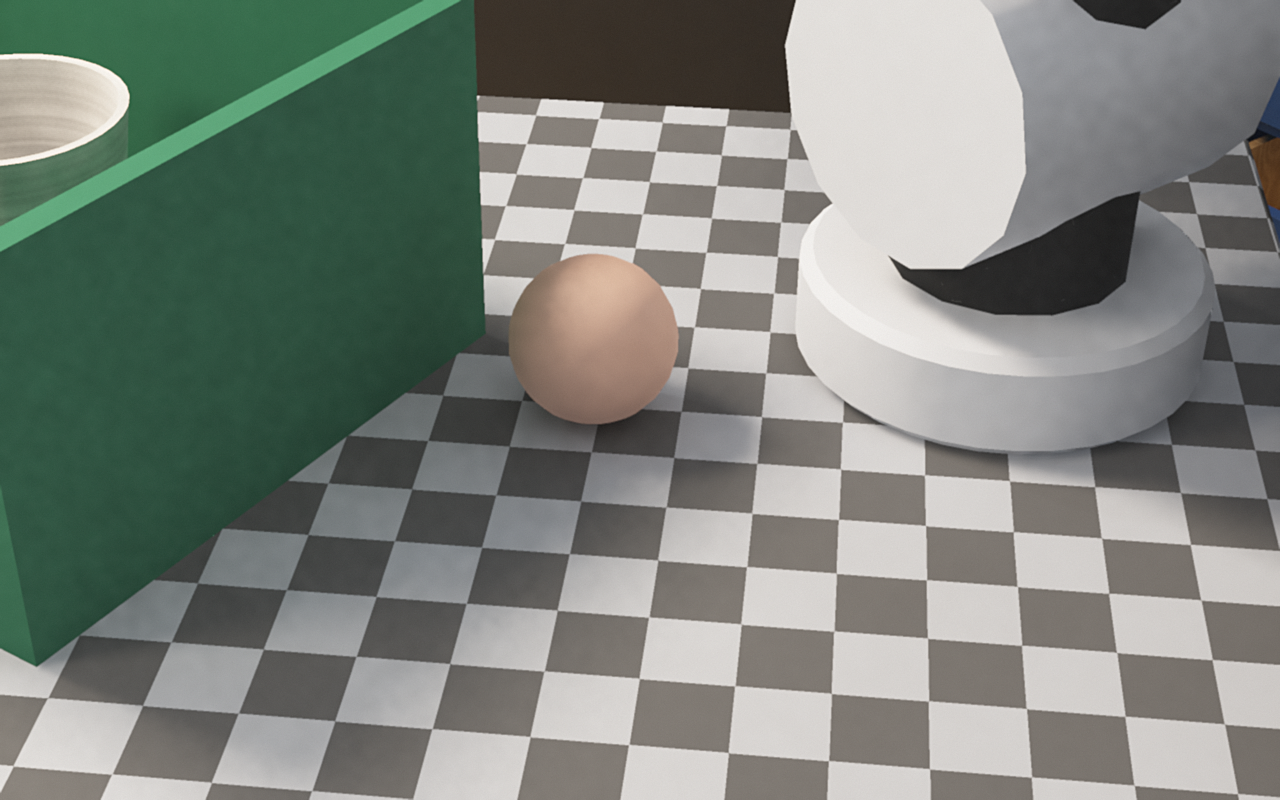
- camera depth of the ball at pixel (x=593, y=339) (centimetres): 61.0
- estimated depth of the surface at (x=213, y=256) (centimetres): 55.6
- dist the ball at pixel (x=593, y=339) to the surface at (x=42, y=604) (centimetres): 17.3
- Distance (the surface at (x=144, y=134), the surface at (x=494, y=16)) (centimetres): 42.3
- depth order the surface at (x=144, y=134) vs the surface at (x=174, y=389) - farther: surface at (x=144, y=134)
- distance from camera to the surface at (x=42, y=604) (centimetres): 54.1
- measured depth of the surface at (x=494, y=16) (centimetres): 111.8
